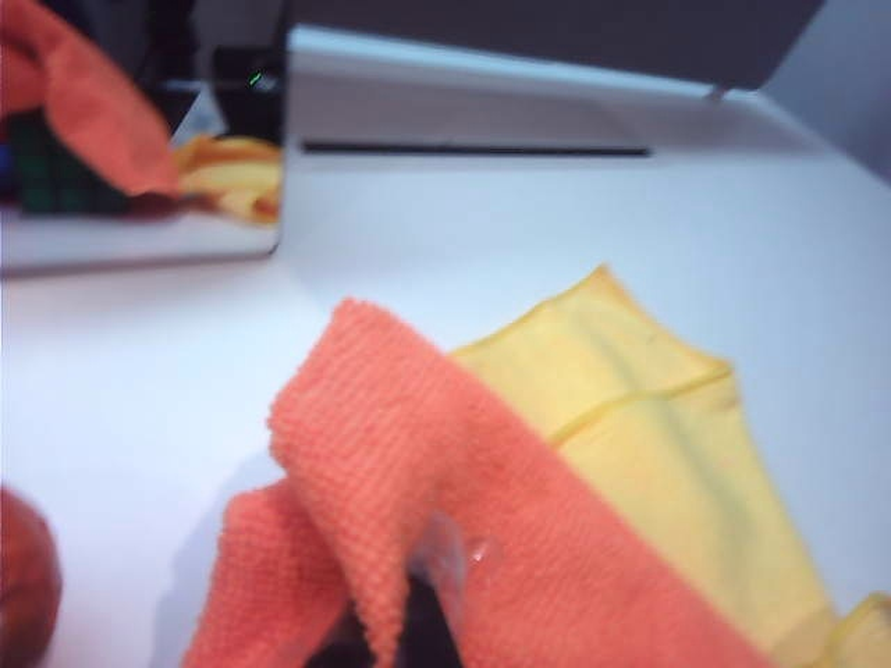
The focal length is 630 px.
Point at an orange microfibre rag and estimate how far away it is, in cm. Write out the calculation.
Pixel: (53, 70)
Endpoints: (61, 141), (110, 62)
Apparent span = √((110 - 61)² + (141 - 62)²) = 93 px
Actual span ≈ 3.3 cm
Distance = focal length · actual span / apparent span = 630 · 3.3 / 93 = 22.4 cm
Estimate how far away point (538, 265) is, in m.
0.384
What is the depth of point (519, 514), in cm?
11.6
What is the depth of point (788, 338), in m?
0.443
